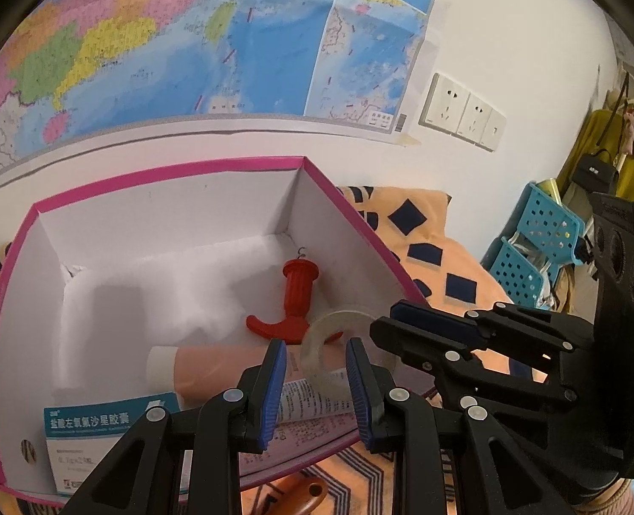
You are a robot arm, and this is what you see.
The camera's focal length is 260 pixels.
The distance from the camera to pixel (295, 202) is 29 cm.
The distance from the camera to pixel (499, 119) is 37 cm.
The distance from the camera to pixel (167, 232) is 24 cm.
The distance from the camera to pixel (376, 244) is 19 cm.
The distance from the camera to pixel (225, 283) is 26 cm.
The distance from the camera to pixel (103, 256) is 22 cm.
